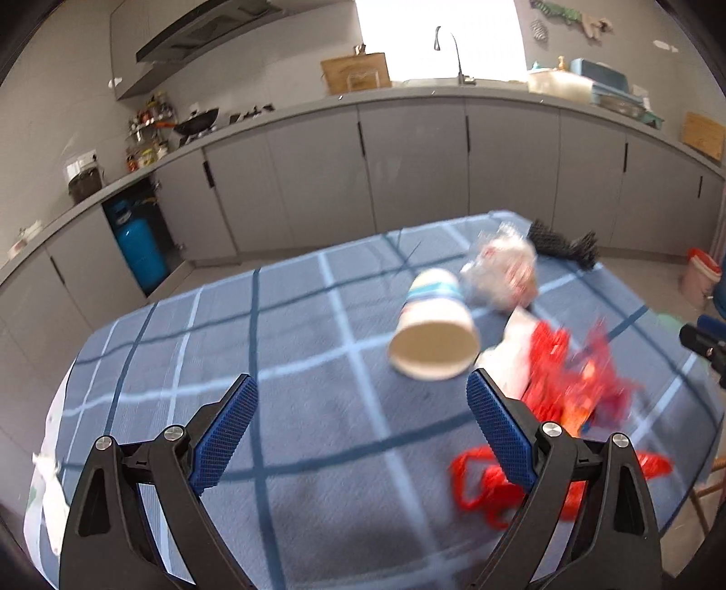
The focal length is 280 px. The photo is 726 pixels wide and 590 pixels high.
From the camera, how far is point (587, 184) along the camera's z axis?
2.836 feet

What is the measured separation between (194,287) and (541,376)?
1.719m

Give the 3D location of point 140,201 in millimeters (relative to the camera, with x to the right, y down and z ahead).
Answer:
(-1371, -607, 1284)

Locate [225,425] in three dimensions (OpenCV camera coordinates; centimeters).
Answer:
(-4.5, 4.3, 7.9)

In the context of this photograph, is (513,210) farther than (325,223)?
No

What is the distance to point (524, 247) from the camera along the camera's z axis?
0.858ft

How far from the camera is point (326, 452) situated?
0.188 metres

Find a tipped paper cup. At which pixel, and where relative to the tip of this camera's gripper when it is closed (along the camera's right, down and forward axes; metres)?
[434, 334], offset (0.056, -0.008, 0.074)

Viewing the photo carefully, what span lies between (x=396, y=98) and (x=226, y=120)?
1.136 meters

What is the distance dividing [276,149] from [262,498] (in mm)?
1263

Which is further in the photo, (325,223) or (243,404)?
(325,223)

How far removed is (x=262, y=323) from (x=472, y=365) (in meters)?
0.236

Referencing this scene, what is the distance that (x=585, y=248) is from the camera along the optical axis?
0.946 ft

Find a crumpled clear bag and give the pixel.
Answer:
(502,268)

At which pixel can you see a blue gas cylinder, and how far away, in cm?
[139,248], 126.3 cm

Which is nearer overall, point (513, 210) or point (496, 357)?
point (496, 357)

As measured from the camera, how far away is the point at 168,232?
1510mm

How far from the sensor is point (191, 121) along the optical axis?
1.161 metres

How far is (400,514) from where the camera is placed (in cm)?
14.2

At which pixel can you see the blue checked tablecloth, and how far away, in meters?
(291, 400), 0.231 meters

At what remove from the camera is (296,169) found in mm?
1133
